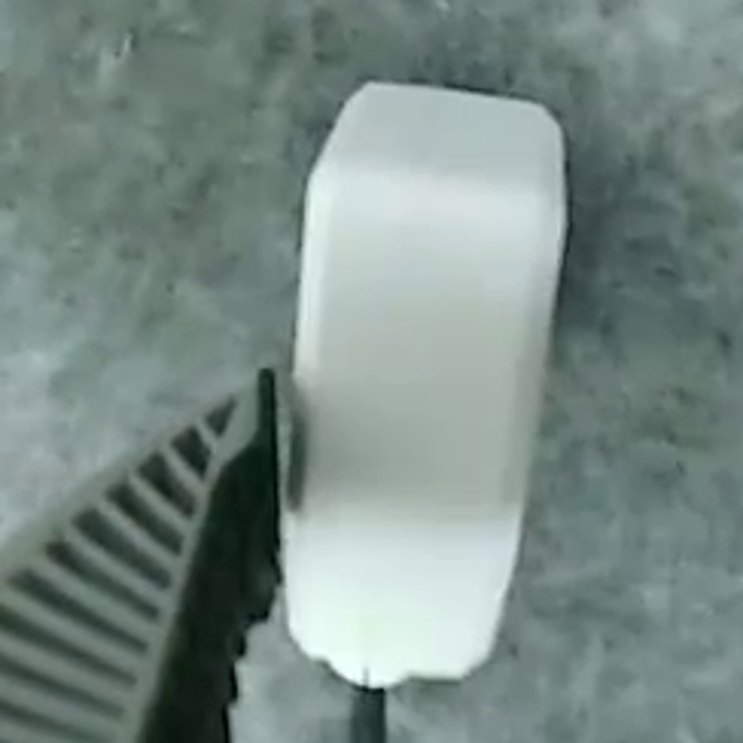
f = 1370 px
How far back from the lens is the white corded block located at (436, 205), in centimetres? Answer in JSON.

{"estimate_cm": 10.9}

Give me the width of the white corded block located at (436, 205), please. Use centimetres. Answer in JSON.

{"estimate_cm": 2.1}

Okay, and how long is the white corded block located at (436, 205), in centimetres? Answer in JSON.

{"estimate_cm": 5.4}

